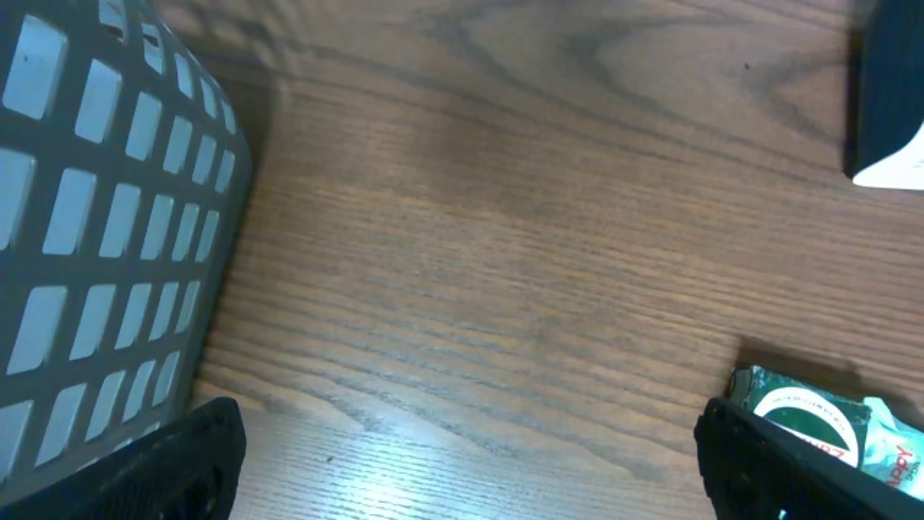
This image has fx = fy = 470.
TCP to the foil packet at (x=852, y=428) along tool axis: 11 cm
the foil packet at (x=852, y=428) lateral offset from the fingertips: 20 cm right
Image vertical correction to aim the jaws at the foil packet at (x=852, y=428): down
